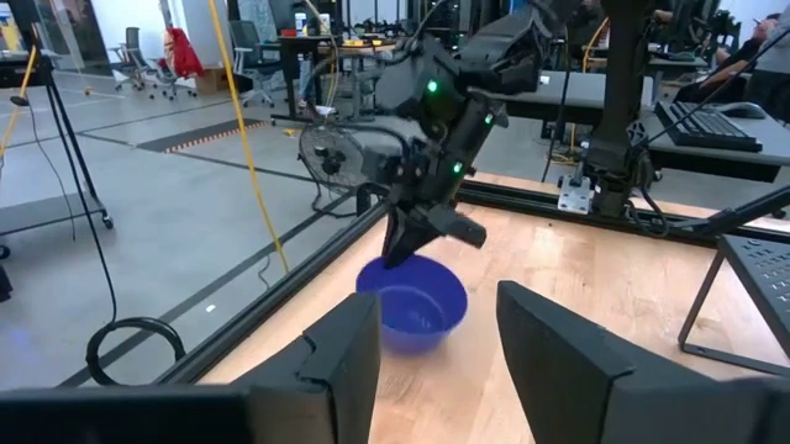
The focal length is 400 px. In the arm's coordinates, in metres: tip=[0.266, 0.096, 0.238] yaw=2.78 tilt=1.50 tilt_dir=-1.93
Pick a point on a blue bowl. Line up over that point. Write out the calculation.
Blue bowl: pixel (421, 291)
Going straight down, the gripper lands: below the picture
Gap right in the picture ≈ 0.019 m
Gap up in the picture ≈ 0.302 m
Picture right, in the arm's axes = (cos(yaw), sin(yaw)) = (cos(2.78), sin(2.78)) = (-0.935, 0.354)
Picture up, in the arm's axes = (-sin(yaw), cos(yaw)) = (-0.354, -0.935)
Move = gap right × picture right + gap up × picture up = 0.019 × (-0.935, 0.354) + 0.302 × (-0.354, -0.935) = (-0.125, -0.276) m
Target = tip + move = (0.266, 0.096) + (-0.125, -0.276) = (0.141, -0.180) m
Distance to move = √((-0.125)² + (-0.276)²) = 0.303 m
Already lined up (within 0.02 m)? 0.303 ≥ 0.02, so no
